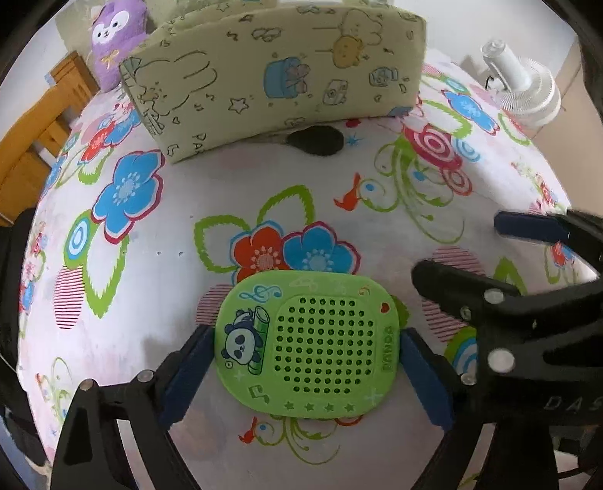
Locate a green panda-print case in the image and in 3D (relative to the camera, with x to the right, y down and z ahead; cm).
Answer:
(325, 339), at (1.1, 4.3, 10.2)

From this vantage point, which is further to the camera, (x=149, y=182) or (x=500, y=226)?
(x=149, y=182)

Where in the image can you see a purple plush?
(113, 32)

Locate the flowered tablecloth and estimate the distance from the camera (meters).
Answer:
(156,262), 0.128 meters

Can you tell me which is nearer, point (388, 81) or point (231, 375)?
point (231, 375)

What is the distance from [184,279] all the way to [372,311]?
104 millimetres

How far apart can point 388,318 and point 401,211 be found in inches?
2.70

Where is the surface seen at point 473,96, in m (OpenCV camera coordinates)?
(0.236, -0.213, 0.214)

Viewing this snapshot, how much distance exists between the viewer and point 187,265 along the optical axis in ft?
0.42

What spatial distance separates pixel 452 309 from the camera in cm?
7.4

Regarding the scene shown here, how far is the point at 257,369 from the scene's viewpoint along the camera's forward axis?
3.82 inches

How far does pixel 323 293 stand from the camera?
11.1cm

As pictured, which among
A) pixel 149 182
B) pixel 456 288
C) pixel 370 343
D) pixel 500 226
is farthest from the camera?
pixel 149 182

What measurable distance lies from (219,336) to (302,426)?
6.2cm

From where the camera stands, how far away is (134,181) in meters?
0.16

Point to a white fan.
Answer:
(525,93)

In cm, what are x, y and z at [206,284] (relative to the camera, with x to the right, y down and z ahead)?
(-5.3, 2.1, 12.2)

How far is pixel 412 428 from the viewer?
8.8 cm

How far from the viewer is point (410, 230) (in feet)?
0.43

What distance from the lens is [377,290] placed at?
0.362 feet

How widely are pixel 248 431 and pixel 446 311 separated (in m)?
0.11
